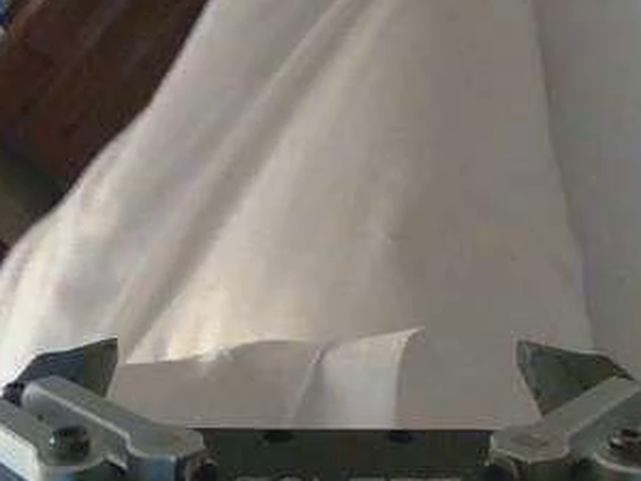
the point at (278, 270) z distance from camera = 20.1 inches
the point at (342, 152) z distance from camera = 21.4 inches
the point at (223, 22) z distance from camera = 28.6 inches
